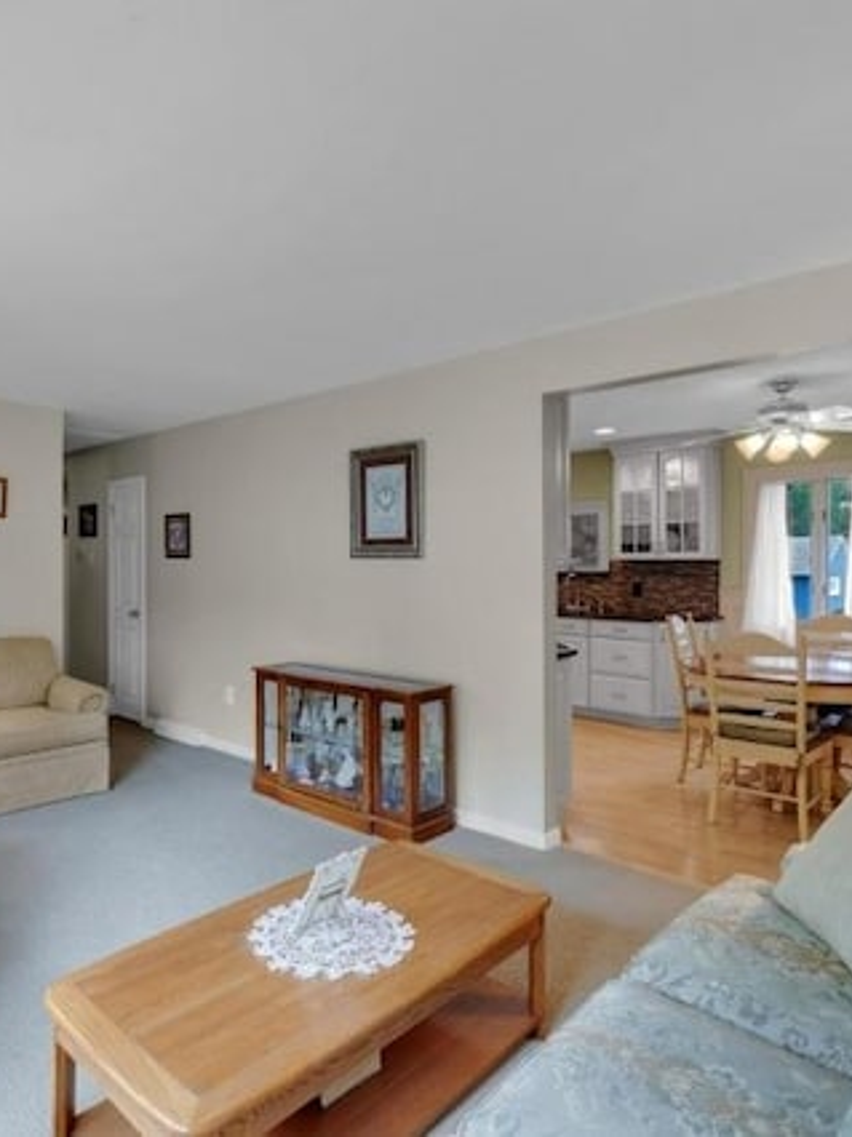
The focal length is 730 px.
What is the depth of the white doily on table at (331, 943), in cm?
174.0
